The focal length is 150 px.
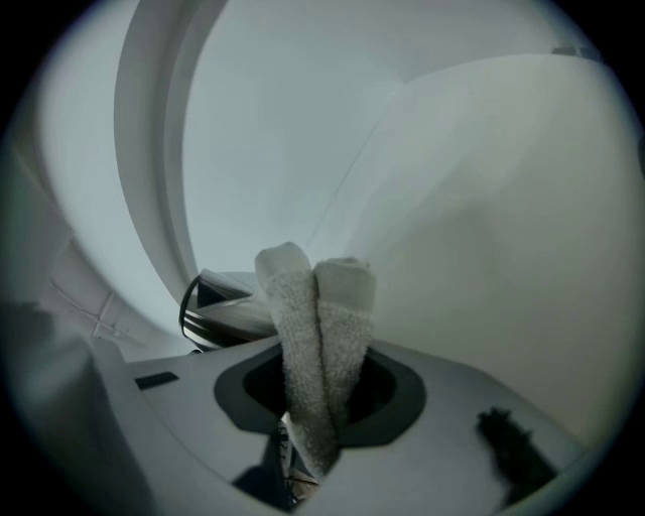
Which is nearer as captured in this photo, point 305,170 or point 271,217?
point 305,170

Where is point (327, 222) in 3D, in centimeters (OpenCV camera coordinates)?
(1.4, -10.5, 45.6)

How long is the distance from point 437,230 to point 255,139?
471mm

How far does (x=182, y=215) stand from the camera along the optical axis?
0.488 metres

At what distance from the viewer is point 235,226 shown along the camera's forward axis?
0.547m

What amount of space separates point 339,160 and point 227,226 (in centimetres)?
47.9

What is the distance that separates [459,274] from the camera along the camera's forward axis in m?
0.098

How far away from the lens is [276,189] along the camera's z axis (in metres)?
0.454

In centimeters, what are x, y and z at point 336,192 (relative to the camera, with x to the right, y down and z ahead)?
(4.3, -20.0, 45.6)

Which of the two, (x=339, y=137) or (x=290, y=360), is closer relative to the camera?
(x=290, y=360)

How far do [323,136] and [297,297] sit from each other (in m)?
0.437

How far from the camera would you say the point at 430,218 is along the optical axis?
13.1 cm

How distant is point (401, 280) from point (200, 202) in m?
0.659

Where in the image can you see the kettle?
(218, 307)

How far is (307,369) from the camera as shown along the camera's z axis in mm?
68

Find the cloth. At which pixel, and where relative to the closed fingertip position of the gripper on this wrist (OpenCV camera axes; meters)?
(314, 323), offset (0.003, -0.018, -0.030)

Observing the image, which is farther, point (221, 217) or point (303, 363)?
point (221, 217)

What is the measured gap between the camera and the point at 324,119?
315 mm

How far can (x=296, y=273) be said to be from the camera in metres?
0.085
